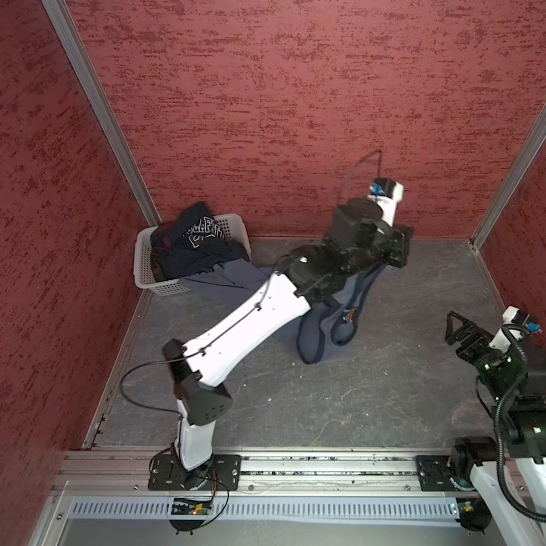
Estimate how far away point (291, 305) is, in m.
0.46
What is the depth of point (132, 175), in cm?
103.2
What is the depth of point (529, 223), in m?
1.01
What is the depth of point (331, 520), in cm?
70.2
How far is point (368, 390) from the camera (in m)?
0.88
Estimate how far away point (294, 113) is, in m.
0.90
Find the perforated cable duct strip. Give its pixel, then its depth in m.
(81, 509), 0.708 m
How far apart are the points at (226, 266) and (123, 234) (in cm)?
33.9
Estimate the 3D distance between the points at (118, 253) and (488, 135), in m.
1.14
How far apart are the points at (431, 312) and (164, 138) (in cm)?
96.9
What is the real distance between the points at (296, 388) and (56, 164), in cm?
78.6
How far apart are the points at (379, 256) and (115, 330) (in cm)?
83.6
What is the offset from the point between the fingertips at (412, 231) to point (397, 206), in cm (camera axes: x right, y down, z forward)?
-5.2, -3.3, -8.3
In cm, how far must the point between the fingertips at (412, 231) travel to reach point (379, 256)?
13.7
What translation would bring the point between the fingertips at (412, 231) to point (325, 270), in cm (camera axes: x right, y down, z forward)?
-18.0, 7.6, -17.2
